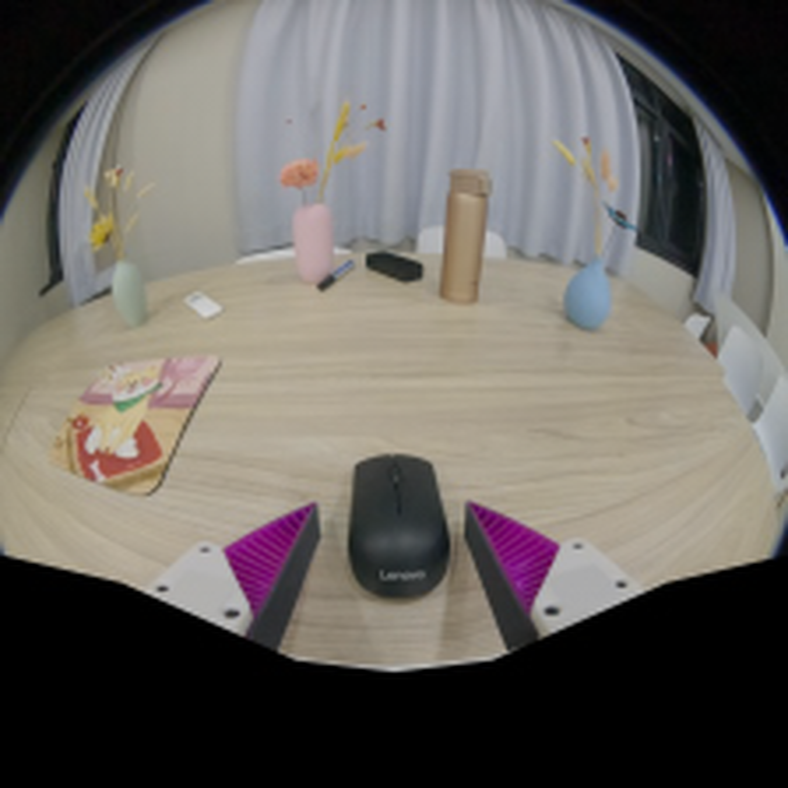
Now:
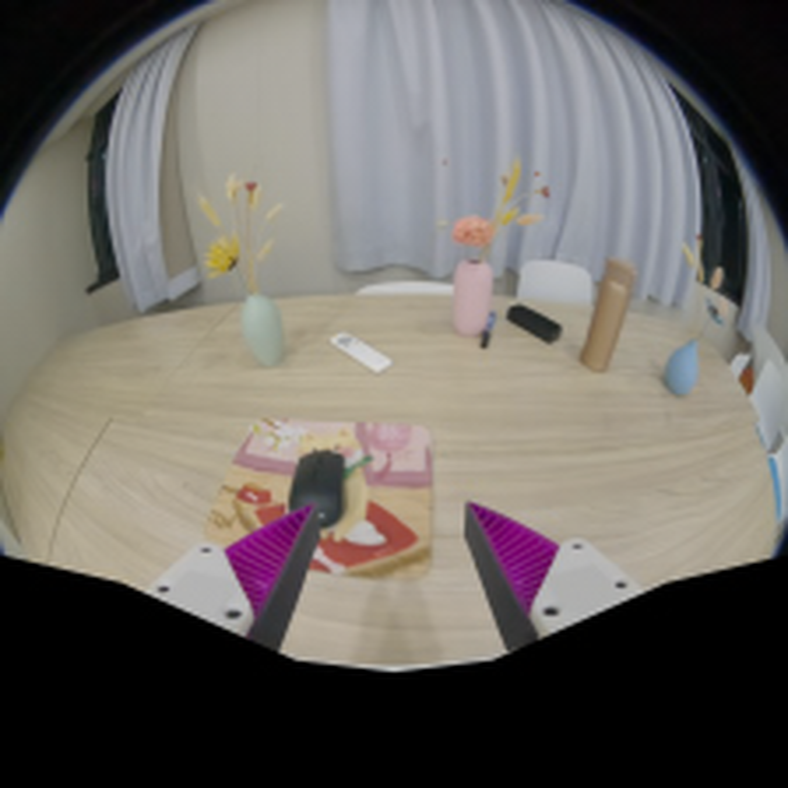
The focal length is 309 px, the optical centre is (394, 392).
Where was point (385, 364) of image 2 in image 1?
[214, 311]
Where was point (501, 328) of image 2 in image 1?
[357, 275]
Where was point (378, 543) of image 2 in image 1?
[132, 457]
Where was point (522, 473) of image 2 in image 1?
[299, 395]
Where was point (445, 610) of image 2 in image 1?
[158, 534]
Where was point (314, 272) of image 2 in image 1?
[220, 257]
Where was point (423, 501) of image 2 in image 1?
[181, 420]
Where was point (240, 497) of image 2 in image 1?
[73, 425]
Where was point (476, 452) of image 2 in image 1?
[257, 375]
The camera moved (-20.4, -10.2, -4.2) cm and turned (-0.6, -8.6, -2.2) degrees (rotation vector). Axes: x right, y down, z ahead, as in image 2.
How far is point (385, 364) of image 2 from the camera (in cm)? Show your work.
Same point in image 1: (214, 311)
Lens distortion: too large to triangulate
Depth by eye ≈ 50.8 cm
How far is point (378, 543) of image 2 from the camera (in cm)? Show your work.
Same point in image 1: (132, 457)
Lens distortion: too large to triangulate
Depth by eye ≈ 28.4 cm
